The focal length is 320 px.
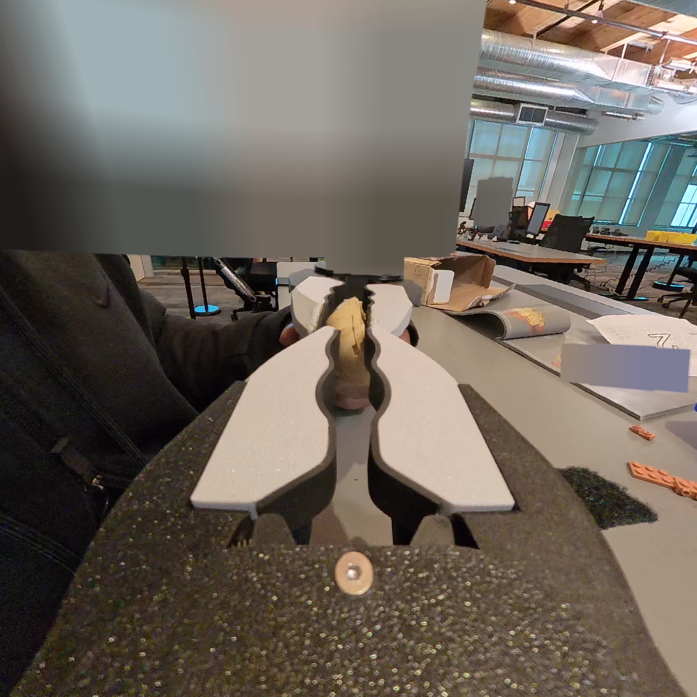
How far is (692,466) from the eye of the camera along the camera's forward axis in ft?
0.82

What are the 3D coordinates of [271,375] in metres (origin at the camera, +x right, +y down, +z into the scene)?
(-0.024, 0.008, 0.098)

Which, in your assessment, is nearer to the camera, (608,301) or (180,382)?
(180,382)

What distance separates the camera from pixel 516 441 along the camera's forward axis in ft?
0.25

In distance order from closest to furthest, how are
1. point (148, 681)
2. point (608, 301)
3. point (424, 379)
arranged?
point (148, 681)
point (424, 379)
point (608, 301)

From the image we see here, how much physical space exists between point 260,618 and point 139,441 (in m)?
0.20

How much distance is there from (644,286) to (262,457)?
6762mm

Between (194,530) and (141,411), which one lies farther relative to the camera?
(141,411)

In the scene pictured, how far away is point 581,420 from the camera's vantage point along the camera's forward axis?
0.30 m

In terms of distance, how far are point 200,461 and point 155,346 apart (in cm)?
27.6

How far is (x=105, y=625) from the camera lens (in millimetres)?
47

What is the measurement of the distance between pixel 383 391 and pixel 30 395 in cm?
16.1

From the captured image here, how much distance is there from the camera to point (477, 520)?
0.06 meters

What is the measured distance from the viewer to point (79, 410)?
0.537 ft

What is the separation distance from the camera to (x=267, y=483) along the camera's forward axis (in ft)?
0.22

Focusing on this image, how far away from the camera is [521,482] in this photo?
0.220 feet

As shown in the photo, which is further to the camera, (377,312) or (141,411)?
(141,411)

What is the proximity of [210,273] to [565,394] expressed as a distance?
14.321ft

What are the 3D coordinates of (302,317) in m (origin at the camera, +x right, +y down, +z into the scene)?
(-0.024, -0.016, 0.168)

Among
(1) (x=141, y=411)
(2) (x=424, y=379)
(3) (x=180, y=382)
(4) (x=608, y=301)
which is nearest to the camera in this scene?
(2) (x=424, y=379)

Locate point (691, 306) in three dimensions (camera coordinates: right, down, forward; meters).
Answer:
(4.346, -0.528, 3.992)

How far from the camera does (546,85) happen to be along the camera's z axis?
4983 mm

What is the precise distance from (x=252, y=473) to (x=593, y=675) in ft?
0.20
